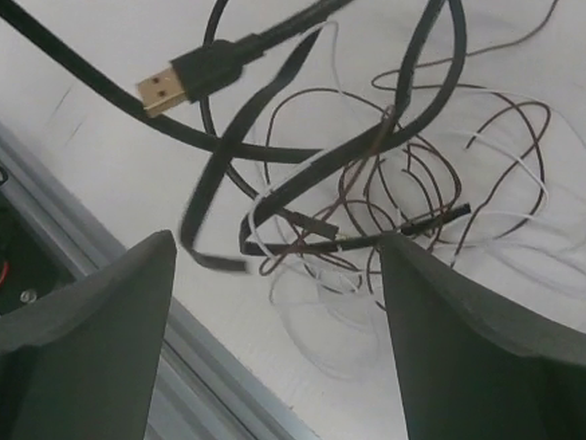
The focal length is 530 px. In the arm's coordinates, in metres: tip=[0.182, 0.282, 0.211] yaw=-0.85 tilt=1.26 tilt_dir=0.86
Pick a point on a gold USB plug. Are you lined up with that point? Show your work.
Gold USB plug: at (185, 79)
Spot straight below the gripper: (414, 317)
Error right in the picture ≈ -0.019 m
Error up in the picture ≈ 0.049 m
Picture right, in the arm's axes = (cos(yaw), sin(yaw)) = (cos(-0.85), sin(-0.85)) = (0.660, -0.751)
Picture up, in the arm's axes = (-sin(yaw), cos(yaw)) = (0.751, 0.660)
Move = error right * picture right + error up * picture up = -0.019 * (0.660, -0.751) + 0.049 * (0.751, 0.660) = (0.024, 0.047) m
Target = tip + move = (0.182, 0.282) + (0.024, 0.047) = (0.206, 0.329) m
Length of the move = sqrt(0.024^2 + 0.047^2) = 0.053 m
Lined up (within 0.02 m)? 0.053 >= 0.02, so no
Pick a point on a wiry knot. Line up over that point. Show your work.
Wiry knot: at (378, 189)
Spot straight below the gripper: (414, 317)
Error right in the picture ≈ -0.015 m
Error up in the picture ≈ 0.082 m
Picture right, in the arm's axes = (cos(yaw), sin(yaw)) = (cos(-0.85), sin(-0.85)) = (0.660, -0.751)
Picture up, in the arm's axes = (-sin(yaw), cos(yaw)) = (0.751, 0.660)
Move = error right * picture right + error up * picture up = -0.015 * (0.660, -0.751) + 0.082 * (0.751, 0.660) = (0.052, 0.065) m
Target = tip + move = (0.182, 0.282) + (0.052, 0.065) = (0.234, 0.347) m
Length of the move = sqrt(0.052^2 + 0.065^2) = 0.083 m
Lined up before the move (within 0.02 m)? 0.083 >= 0.02, so no
